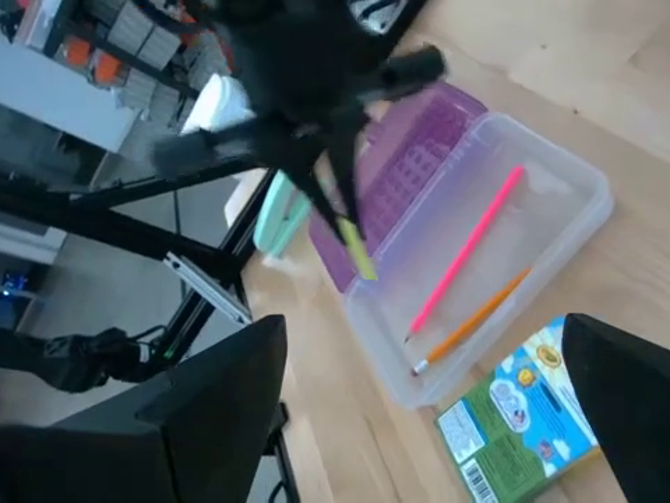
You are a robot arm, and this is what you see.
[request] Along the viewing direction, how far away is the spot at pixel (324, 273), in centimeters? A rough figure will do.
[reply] Approx. 53 centimeters
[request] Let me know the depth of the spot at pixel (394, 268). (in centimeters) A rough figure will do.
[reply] Approx. 41 centimeters
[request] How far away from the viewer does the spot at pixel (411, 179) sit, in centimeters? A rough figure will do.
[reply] Approx. 45 centimeters
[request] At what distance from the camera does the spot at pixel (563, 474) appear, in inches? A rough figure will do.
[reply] Approx. 10 inches
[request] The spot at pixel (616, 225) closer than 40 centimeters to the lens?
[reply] Yes
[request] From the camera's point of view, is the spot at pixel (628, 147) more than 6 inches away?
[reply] Yes
